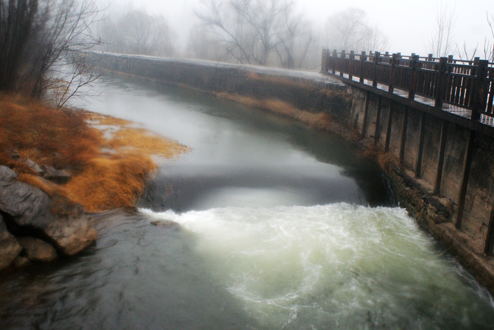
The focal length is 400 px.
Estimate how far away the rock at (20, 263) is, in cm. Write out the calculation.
Opposite edges: (12, 264), (29, 259)
Real size ~ 32.7 cm
Size in the image = sqrt((29 - 12)**2 + (264 - 259)**2) = 18 px
Distance from the camera = focal length * real size / size in the image = 400 * 32.7 / 18 = 726.7 cm
